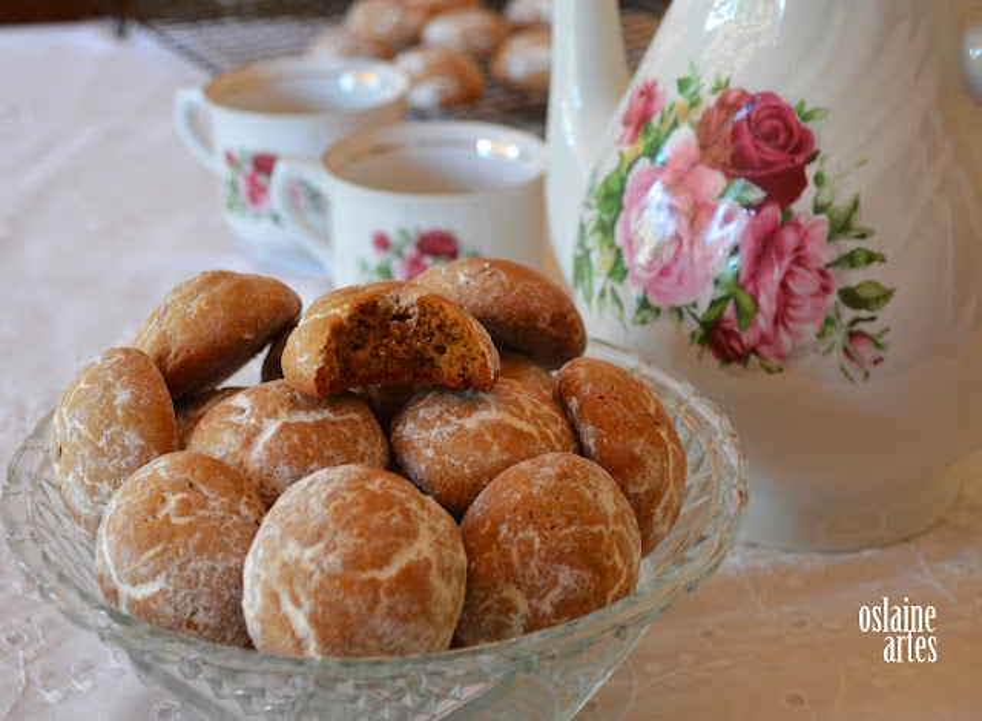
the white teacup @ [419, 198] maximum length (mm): 97
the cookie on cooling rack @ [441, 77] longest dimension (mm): 48
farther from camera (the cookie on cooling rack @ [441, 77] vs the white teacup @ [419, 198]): cookie on cooling rack
